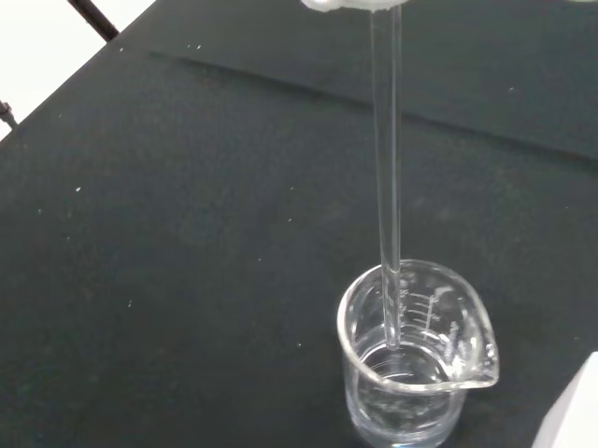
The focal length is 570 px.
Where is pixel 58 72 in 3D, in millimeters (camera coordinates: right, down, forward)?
(-344, -217, 816)

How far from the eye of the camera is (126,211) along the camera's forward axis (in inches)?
17.85

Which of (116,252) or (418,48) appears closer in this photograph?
(116,252)

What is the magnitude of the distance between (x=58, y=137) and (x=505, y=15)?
17.47 inches

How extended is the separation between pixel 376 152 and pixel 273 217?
10.6cm

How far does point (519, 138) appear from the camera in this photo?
0.469 m

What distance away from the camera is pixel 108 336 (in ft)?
1.269

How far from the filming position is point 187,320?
1.277ft

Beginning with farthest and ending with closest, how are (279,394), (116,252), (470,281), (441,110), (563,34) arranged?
(563,34)
(441,110)
(116,252)
(470,281)
(279,394)

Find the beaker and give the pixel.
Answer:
(411, 358)

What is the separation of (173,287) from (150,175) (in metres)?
0.116

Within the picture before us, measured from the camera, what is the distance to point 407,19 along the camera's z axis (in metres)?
0.583

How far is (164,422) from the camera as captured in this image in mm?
348

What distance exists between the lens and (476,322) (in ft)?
0.906

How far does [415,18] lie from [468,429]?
413 mm

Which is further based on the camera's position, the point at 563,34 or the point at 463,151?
the point at 563,34

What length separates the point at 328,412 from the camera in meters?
0.344

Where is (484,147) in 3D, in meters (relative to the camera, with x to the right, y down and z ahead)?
(0.149, -0.064, 0.467)

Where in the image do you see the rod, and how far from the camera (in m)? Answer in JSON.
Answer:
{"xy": [387, 167], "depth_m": 0.463}
